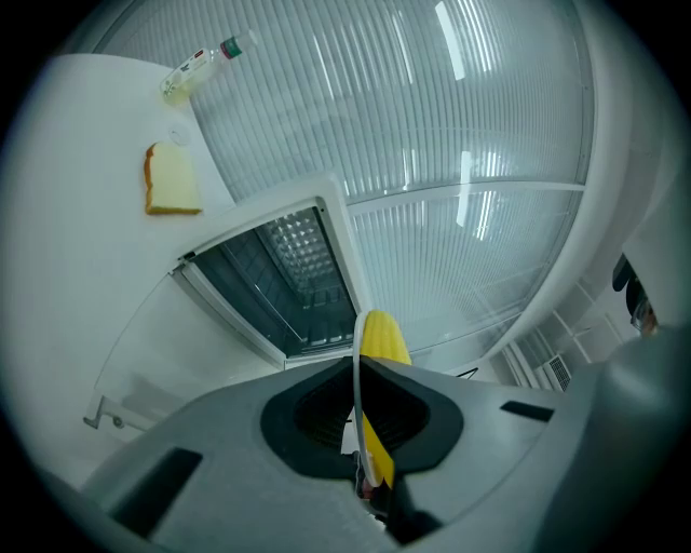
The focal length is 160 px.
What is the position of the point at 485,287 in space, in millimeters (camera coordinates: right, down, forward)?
(736, 63, 733)

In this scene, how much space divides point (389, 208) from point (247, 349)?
504mm

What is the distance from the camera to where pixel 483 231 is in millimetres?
512

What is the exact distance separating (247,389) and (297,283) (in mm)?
497

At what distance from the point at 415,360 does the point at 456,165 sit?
1.417 m

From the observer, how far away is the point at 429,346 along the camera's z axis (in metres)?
1.102

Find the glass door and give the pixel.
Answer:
(163, 347)

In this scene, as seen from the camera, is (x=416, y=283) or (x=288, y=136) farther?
(x=416, y=283)

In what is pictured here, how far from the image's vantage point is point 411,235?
510 millimetres

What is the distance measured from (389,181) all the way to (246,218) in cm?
36.9

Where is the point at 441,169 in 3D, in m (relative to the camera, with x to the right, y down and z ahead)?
(0.251, -0.295, 0.366)

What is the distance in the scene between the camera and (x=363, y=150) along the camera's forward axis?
334 mm

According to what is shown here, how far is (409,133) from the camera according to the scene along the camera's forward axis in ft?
1.013

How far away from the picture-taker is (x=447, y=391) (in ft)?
0.187

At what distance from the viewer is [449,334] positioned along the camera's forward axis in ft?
3.362

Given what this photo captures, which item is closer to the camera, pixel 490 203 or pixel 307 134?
pixel 307 134

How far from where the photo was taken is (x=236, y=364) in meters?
0.256

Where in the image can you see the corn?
(383, 338)

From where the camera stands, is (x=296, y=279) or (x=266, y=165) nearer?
(x=266, y=165)
